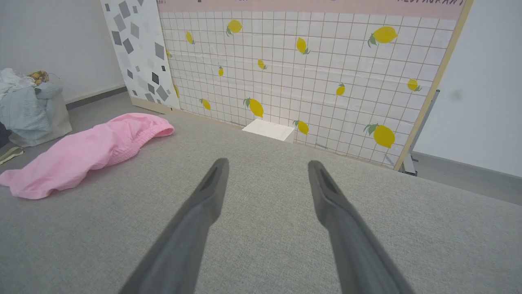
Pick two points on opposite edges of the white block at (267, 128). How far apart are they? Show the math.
Real size ≈ 21.4 cm
Edge pixels: (248, 124), (292, 135)
Apparent size = √((292 - 248)² + (135 - 124)²) = 45 px
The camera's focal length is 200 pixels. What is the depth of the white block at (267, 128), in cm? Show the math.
Depth = focal length · real size / apparent size = 200 · 21.4 / 45 = 95.1 cm
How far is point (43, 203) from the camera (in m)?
0.284
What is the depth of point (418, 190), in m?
0.316
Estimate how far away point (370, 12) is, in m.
0.592
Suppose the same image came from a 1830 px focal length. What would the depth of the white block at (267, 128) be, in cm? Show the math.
Depth = focal length · real size / apparent size = 1830 · 21.4 / 45 = 870.3 cm
